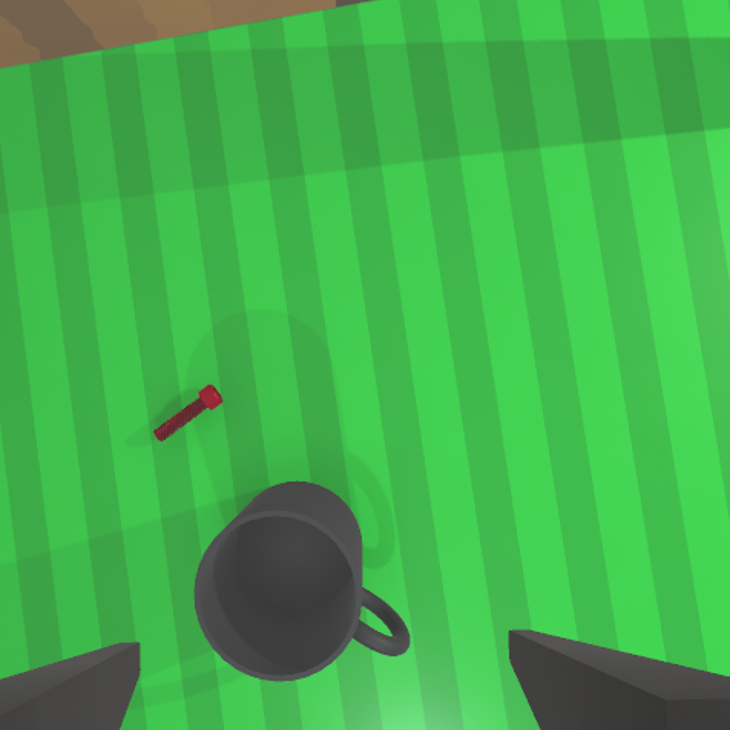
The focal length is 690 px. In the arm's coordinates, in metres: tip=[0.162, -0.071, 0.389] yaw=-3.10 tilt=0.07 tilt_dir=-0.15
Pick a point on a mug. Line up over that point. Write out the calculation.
Mug: at (290, 586)
Where the gripper would land: (352, 465)
Error right in the image ≈ -0.043 m
Error up in the image ≈ -0.077 m
Image right, in the arm's axes = (cos(yaw), sin(yaw)) = (cos(-3.10), sin(-3.10)) = (-0.999, -0.042)
Image up, in the arm's axes = (-sin(yaw), cos(yaw)) = (0.042, -0.999)
Move = error right × image right + error up × image up = -0.043 × (-0.999, -0.042) + (-0.077) × (0.042, -0.999) = (0.040, 0.079) m
New position = tip + move = (0.162, -0.071) + (0.040, 0.079) = (0.202, 0.008) m
Length of the move = √(0.040² + 0.079²) = 0.089 m
Lined up already (within 0.02 m)? 0.089 ≥ 0.02, so no
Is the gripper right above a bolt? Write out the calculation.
Bolt: at (190, 411)
Where the gripper would land: (352, 465)
Error right in the image ≈ -0.104 m
Error up in the image ≈ 0.039 m
Image right, in the arm's axes = (cos(yaw), sin(yaw)) = (cos(-3.10), sin(-3.10)) = (-0.999, -0.042)
Image up, in the arm's axes = (-sin(yaw), cos(yaw)) = (0.042, -0.999)
Move = error right × image right + error up × image up = -0.104 × (-0.999, -0.042) + 0.039 × (0.042, -0.999) = (0.106, -0.035) m
New position = tip + move = (0.162, -0.071) + (0.106, -0.035) = (0.268, -0.106) m
Length of the move = √(0.106² + (-0.035)²) = 0.112 m
Lined up (within 0.02 m)? 0.112 ≥ 0.02, so no
